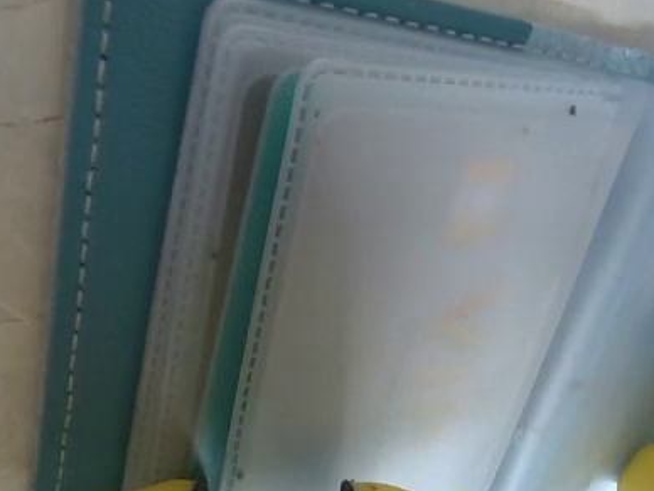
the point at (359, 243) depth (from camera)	8 cm
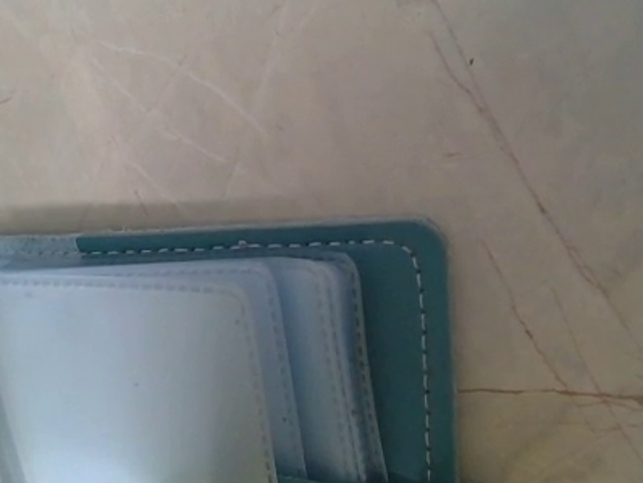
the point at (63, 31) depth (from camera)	10 cm
